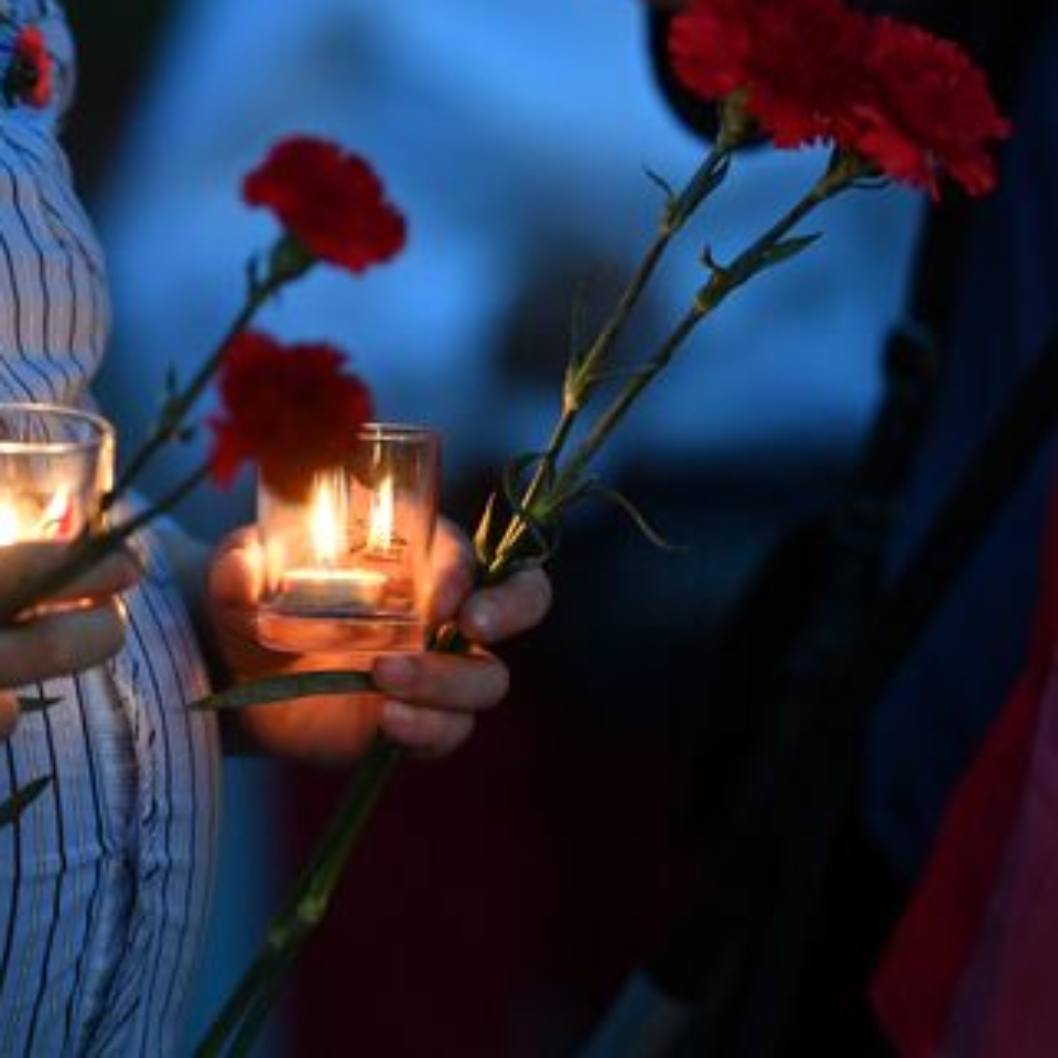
Q: Hey, how wide's the second glass candle holder at pixel (355, 550), in meters? Reply in plain English.
A: About 0.07 metres across.
Q: What is the direct line distance between the red carnation at pixel (772, 51) and the second glass candle holder at pixel (355, 550), in meters? Reply in plain English.
A: 0.27 metres or so.
